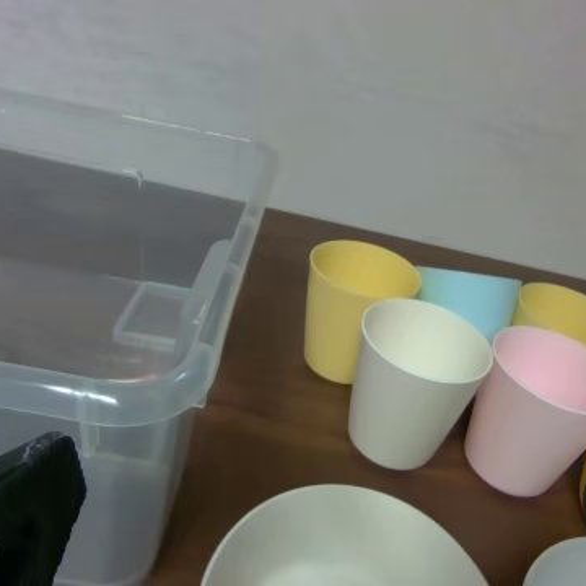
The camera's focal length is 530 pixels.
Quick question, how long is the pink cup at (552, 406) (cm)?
approximately 9.9cm
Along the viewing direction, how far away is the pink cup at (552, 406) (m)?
approximately 0.270m
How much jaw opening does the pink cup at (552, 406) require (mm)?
approximately 64mm
